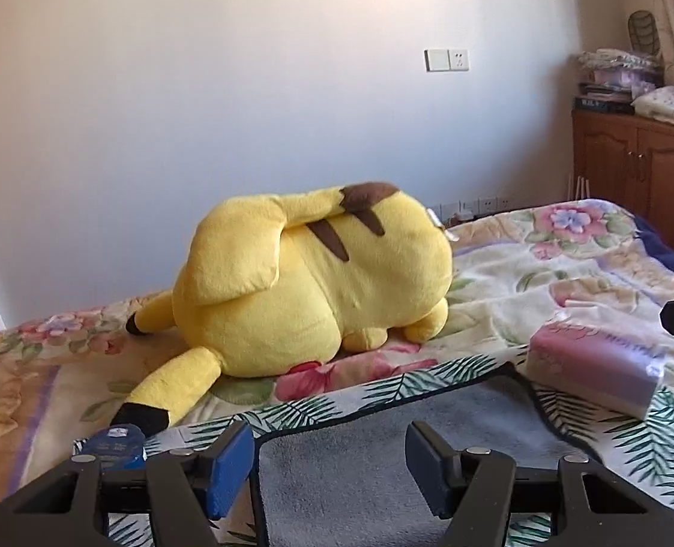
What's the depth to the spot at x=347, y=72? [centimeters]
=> Approximately 144.2 cm
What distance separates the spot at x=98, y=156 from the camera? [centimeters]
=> Approximately 135.8 cm
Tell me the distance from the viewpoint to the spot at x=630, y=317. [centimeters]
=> Approximately 58.1 cm
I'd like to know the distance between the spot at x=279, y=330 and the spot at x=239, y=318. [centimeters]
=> Approximately 5.1 cm
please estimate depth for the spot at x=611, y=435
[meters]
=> Approximately 0.363 m
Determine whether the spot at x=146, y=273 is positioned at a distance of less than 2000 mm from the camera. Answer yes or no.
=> Yes
